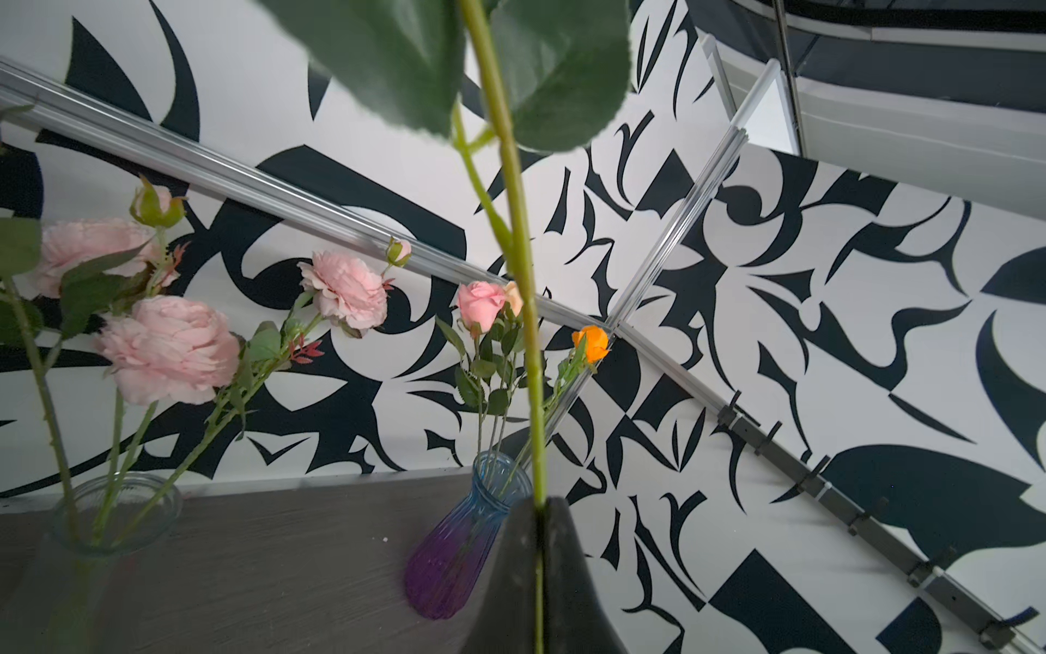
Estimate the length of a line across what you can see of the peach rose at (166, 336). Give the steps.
True size ≈ 6.6 cm
Edge pixels: (166, 296), (167, 396)
Size in pixels = √((167 − 166)² + (396 − 296)²) = 100 px
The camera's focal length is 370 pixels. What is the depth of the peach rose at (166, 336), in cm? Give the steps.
Distance from the camera = focal length × true size ÷ size in pixels = 370 × 6.6 ÷ 100 = 24.4 cm
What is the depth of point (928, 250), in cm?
60.4
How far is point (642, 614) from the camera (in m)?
0.752
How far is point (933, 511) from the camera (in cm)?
53.6
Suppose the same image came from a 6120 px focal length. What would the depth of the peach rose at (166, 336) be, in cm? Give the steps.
Distance from the camera = focal length × true size ÷ size in pixels = 6120 × 6.6 ÷ 100 = 403.9 cm
